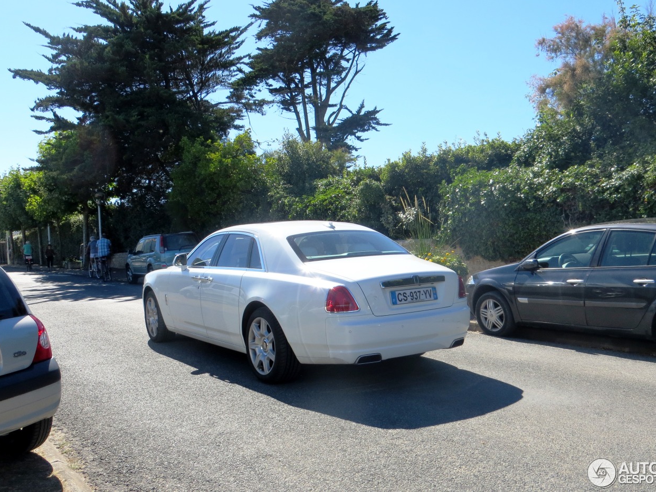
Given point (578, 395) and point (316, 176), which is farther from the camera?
point (316, 176)

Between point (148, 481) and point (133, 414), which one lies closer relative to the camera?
point (148, 481)

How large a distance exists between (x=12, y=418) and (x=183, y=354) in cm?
377

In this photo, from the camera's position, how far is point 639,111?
1351cm

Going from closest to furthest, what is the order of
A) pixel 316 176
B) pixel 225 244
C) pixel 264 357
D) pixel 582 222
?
pixel 264 357, pixel 225 244, pixel 582 222, pixel 316 176

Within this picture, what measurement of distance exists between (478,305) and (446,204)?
5.60 meters

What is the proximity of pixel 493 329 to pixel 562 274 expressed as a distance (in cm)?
131

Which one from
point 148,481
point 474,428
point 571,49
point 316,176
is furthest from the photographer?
point 571,49

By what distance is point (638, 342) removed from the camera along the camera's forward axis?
7238 millimetres

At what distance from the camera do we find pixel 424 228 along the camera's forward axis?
13028 millimetres

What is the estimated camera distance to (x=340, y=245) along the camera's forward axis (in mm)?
6426

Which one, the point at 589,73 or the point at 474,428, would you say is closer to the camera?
the point at 474,428

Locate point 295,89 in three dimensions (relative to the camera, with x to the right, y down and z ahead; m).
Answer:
(-1.76, -8.54, 33.43)

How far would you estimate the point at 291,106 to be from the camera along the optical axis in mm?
33902

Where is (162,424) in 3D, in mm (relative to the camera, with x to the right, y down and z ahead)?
(-1319, 1422, 4872)

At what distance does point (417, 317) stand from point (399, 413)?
0.97m

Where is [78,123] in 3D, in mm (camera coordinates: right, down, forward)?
(-11526, -5677, 28319)

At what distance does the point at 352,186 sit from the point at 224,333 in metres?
12.7

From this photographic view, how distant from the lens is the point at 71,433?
4.81m

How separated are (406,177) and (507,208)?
17.0ft

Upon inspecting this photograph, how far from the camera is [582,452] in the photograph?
13.1 feet

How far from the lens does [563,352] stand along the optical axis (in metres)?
7.21

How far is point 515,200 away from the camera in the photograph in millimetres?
12446
